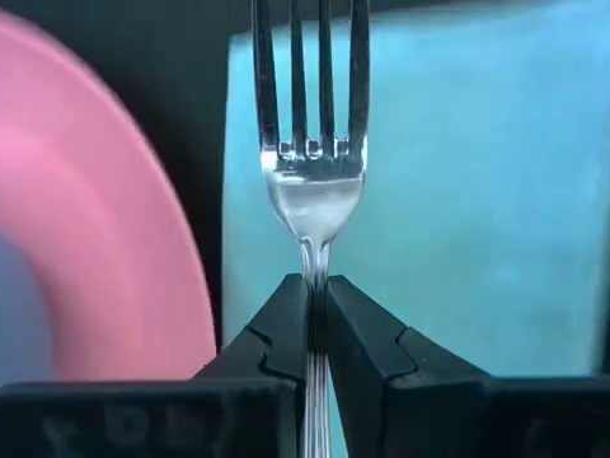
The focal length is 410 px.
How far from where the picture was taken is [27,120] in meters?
0.17

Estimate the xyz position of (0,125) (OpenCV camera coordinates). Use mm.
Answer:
(-134, -46, 175)

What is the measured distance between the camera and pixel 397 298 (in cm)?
13.6

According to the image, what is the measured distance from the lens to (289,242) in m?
0.14

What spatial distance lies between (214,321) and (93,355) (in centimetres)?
6.3

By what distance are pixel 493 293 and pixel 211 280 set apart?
98 mm

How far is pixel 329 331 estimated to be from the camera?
0.307 feet

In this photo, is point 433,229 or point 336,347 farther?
point 433,229

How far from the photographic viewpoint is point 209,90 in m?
0.15

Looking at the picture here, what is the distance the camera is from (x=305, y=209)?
103 millimetres

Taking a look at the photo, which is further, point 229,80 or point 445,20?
point 229,80

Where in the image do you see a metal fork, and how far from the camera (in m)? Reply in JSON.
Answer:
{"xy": [315, 194], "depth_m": 0.103}

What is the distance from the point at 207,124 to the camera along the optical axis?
6.02 inches

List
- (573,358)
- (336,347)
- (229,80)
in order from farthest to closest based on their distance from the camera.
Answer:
(229,80) > (573,358) > (336,347)

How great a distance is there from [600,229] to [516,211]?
20 mm

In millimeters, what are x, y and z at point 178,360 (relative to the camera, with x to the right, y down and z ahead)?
(-46, 48, 150)

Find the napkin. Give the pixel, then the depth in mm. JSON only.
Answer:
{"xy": [478, 191], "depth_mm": 123}

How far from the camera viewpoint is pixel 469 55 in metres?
0.12

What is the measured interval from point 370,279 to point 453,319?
28 mm
